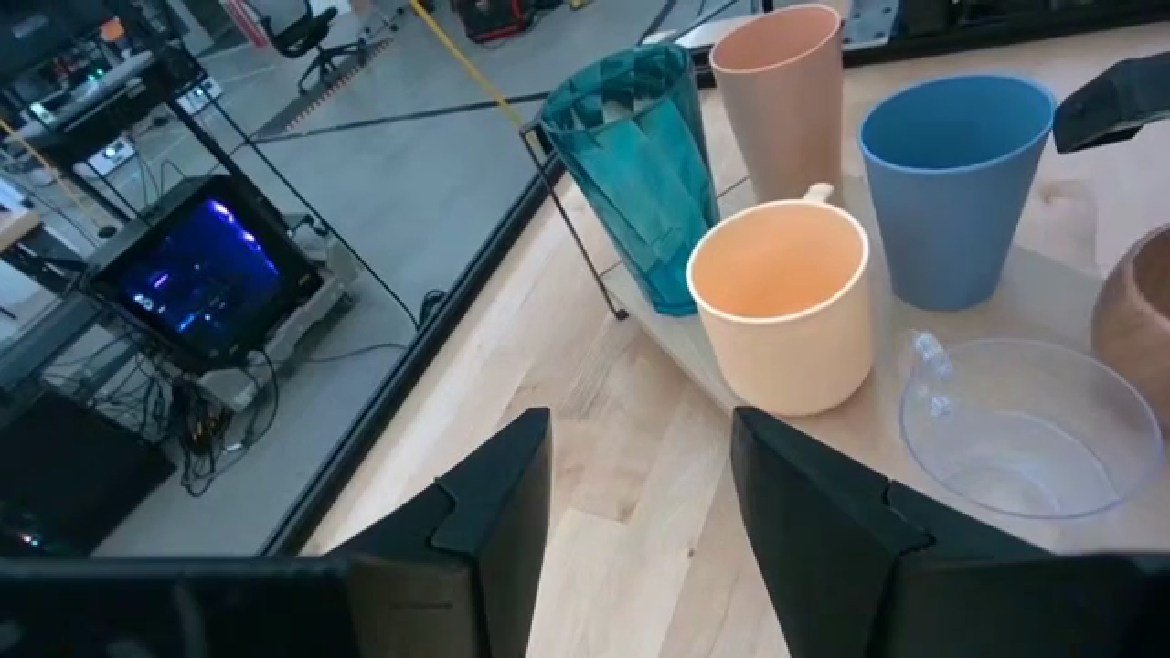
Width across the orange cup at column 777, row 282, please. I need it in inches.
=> Somewhere near 2.9 inches.
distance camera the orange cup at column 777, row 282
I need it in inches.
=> The orange cup at column 777, row 282 sits about 13.0 inches away.
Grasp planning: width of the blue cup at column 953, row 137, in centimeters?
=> Maybe 7.5 centimeters.
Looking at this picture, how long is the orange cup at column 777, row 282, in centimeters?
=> Roughly 11.1 centimeters.
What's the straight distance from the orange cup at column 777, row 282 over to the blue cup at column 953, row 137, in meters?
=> Around 0.117 meters.
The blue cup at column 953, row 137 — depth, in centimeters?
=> It's 31.0 centimeters away.
